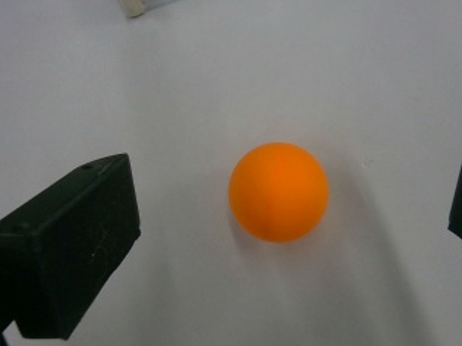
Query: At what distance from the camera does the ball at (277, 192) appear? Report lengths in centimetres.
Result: Approximately 11.5 centimetres.
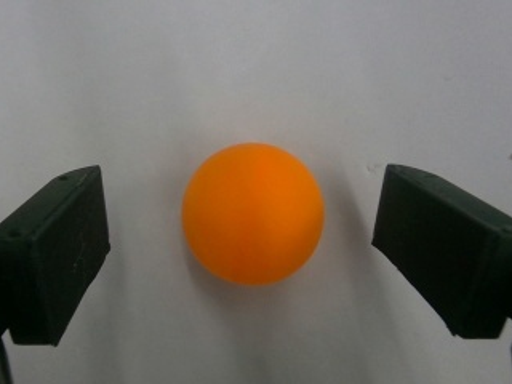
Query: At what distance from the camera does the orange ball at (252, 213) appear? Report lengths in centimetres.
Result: Approximately 8.7 centimetres.
